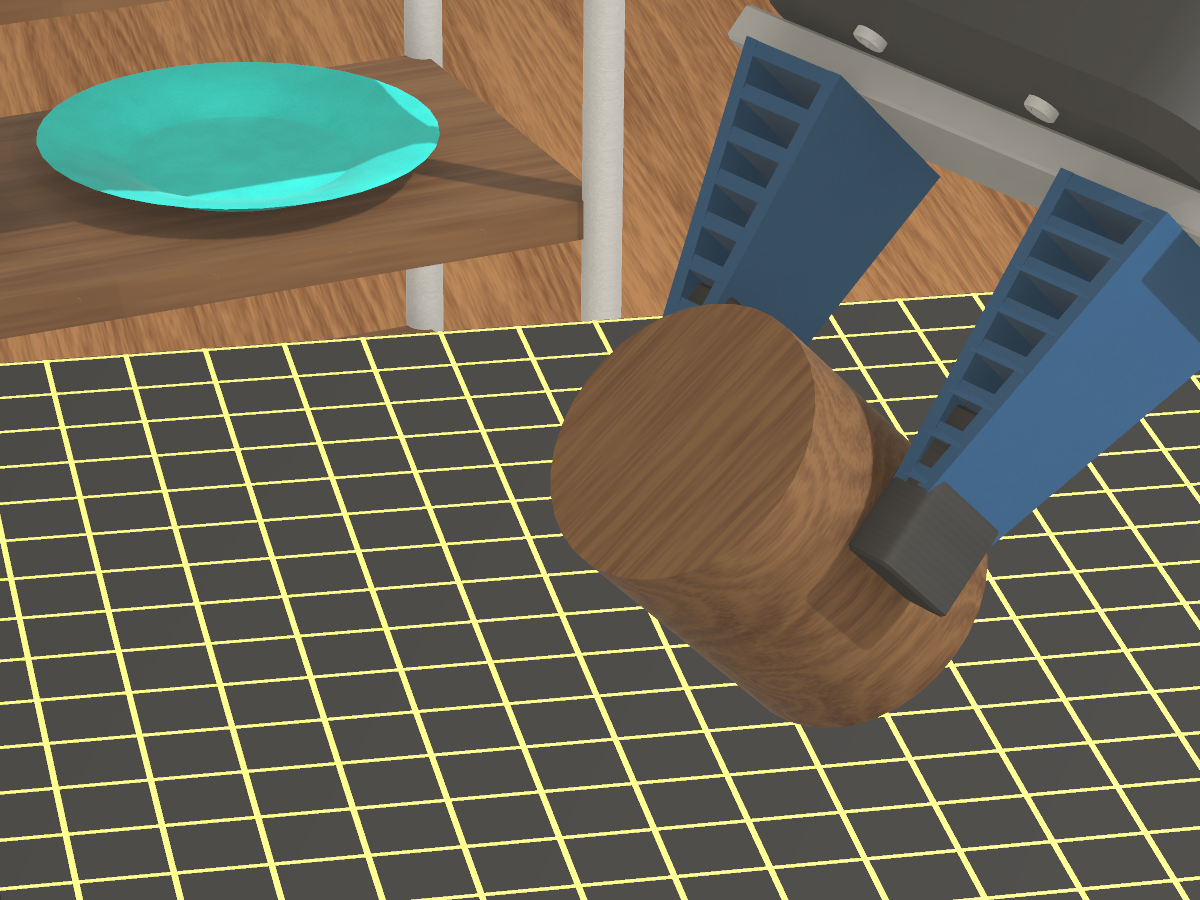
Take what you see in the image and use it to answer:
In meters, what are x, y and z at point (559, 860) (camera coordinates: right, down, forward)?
(-0.007, 0.070, 0.848)

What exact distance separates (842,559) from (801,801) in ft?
0.634

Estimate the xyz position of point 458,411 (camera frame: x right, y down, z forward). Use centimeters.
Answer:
(-2.9, -0.8, 101.4)

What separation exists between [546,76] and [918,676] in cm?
282.7

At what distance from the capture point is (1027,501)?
68.6 centimetres

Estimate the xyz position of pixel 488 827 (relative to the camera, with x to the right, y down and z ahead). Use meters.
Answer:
(-0.019, 0.065, 0.858)

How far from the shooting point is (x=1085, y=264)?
0.683 m

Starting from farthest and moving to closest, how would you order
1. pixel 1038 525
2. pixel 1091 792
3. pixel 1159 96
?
pixel 1038 525 > pixel 1091 792 > pixel 1159 96

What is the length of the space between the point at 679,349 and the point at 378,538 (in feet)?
0.911

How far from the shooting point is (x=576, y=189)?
7.140ft

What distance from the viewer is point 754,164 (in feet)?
2.373

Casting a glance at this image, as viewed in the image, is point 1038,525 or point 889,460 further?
point 1038,525

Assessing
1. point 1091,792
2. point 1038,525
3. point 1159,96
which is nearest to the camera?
point 1159,96

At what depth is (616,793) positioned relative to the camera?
0.869 m

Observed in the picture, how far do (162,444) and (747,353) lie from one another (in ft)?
1.095

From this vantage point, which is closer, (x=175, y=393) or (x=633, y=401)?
(x=633, y=401)

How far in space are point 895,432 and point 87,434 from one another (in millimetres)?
337

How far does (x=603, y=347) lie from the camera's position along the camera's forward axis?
41.08 inches

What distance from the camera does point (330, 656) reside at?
0.915 meters

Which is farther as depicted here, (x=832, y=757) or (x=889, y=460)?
(x=832, y=757)

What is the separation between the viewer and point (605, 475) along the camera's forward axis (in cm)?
68.6

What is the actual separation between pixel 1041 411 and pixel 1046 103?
0.138ft

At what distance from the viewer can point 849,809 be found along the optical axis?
86.5cm
